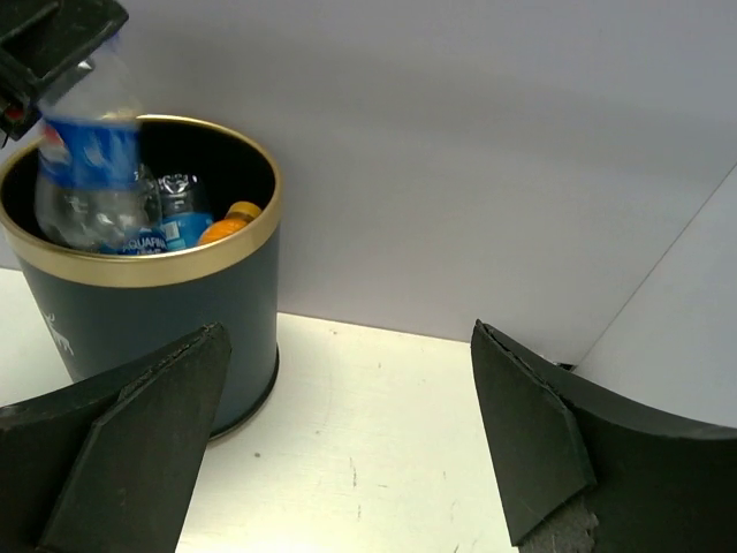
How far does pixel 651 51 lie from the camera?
0.41 m

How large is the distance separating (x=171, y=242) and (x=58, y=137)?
0.499 feet

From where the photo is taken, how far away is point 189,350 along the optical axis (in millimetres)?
117

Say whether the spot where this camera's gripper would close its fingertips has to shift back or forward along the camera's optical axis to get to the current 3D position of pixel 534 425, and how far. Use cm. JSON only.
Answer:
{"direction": "back", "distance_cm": 5.6}

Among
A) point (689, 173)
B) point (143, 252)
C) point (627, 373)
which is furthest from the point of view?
point (627, 373)

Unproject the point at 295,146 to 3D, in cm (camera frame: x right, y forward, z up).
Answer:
(-8.0, 49.0, 14.9)

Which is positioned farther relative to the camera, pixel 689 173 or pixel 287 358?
pixel 287 358

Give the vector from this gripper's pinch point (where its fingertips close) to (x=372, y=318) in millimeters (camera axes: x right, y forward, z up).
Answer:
(12, 510, -35)

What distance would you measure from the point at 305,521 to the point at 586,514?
17.74 inches

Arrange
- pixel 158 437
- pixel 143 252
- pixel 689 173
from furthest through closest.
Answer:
1. pixel 689 173
2. pixel 143 252
3. pixel 158 437

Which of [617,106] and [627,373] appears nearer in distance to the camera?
[617,106]

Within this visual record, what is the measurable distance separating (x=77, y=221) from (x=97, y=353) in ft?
0.36

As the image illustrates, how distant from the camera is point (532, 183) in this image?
19.76 inches

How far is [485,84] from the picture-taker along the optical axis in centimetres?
43.5

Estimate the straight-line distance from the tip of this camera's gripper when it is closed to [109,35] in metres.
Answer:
0.24

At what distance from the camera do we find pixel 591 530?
0.07m

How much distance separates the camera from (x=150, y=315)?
0.34m

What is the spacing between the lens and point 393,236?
1.845ft

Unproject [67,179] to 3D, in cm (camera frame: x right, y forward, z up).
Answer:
(-19.7, 29.2, 6.8)

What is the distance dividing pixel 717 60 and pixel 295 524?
23.56 inches

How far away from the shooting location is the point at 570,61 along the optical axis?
0.42 m

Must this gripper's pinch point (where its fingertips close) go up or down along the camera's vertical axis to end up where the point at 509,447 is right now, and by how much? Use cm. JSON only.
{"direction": "down", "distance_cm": 2.3}

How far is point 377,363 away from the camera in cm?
62.4

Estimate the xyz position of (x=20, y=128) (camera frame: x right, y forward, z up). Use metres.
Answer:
(-0.191, 0.244, 0.085)

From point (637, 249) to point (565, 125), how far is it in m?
0.20

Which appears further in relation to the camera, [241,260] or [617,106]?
[617,106]

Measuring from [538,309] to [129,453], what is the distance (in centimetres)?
61.0
